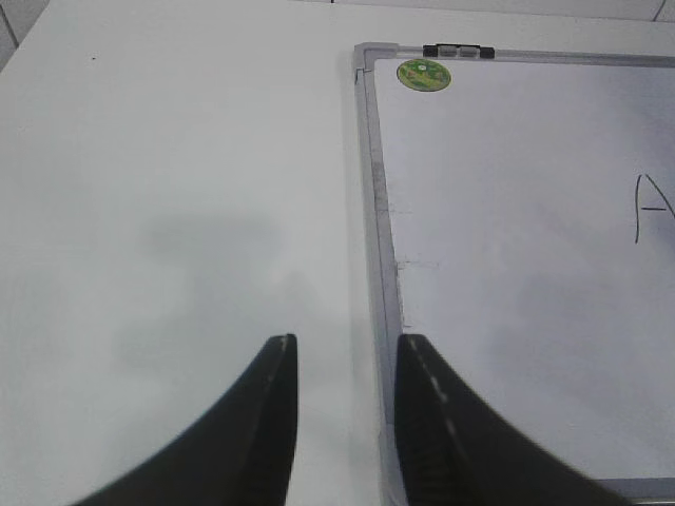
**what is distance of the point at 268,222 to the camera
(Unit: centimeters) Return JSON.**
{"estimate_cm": 40.4}

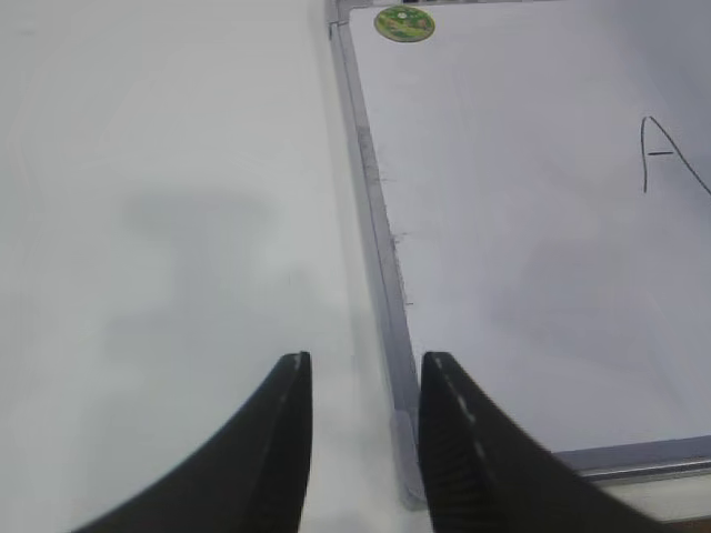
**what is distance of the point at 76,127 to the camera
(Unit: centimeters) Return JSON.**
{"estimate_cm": 42.2}

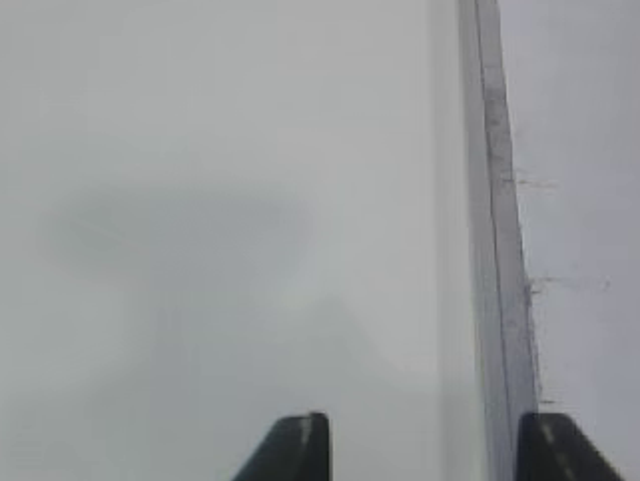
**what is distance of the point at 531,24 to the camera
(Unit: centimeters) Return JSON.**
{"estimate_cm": 46.5}

